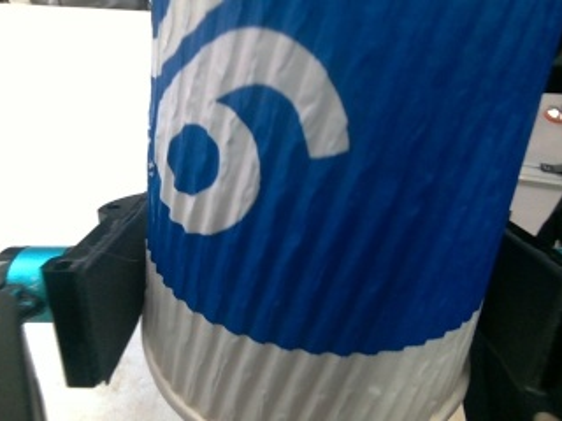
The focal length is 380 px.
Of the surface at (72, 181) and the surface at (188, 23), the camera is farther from the surface at (72, 181).
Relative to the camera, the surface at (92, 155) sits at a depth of 29.1 centimeters.
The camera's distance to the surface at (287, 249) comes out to 5.5 centimeters.
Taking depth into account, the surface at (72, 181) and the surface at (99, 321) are 24.0 centimeters apart.
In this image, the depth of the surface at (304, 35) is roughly 4.6 centimeters.
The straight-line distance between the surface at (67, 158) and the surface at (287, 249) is 29.0 centimeters.
